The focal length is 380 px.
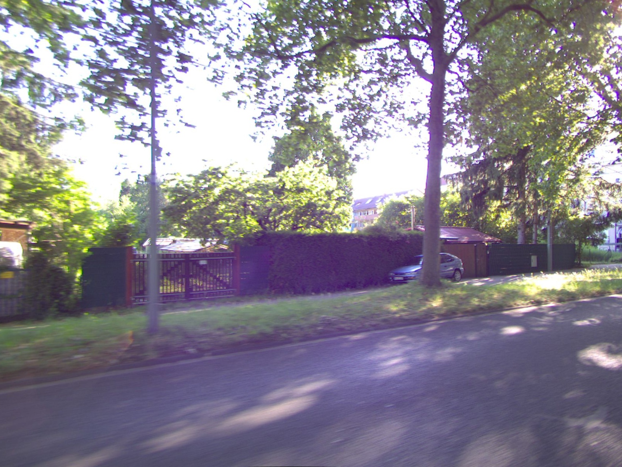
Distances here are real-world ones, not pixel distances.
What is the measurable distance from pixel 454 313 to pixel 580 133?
1403 centimetres

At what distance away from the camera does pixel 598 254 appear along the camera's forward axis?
113 ft

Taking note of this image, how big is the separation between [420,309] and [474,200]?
22.9 m

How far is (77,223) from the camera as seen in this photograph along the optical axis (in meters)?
11.8

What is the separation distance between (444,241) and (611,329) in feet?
49.2

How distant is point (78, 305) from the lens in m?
11.5

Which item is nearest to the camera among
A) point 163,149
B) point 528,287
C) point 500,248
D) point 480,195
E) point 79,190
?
point 163,149

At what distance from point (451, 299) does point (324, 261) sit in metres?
8.64

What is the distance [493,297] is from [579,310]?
1541 mm

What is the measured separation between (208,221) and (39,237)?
637 centimetres

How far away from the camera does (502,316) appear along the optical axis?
7.21 metres

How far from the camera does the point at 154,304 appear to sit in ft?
39.1

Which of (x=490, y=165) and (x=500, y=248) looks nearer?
(x=500, y=248)

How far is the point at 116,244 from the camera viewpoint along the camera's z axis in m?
12.3

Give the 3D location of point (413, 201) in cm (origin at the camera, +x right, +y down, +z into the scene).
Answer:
(860, -262, 3258)

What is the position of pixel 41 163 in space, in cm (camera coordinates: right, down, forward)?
(-941, -235, 1293)

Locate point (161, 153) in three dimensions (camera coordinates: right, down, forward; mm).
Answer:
(-3184, -1632, 7978)

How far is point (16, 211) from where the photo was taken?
13.0 meters

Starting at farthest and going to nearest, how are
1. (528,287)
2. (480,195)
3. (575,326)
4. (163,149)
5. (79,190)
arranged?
(480,195) → (79,190) → (528,287) → (163,149) → (575,326)

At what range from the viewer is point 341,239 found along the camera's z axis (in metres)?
17.0

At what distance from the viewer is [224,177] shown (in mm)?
16778

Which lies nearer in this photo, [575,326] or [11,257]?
[575,326]

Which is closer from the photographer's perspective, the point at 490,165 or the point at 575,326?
the point at 575,326
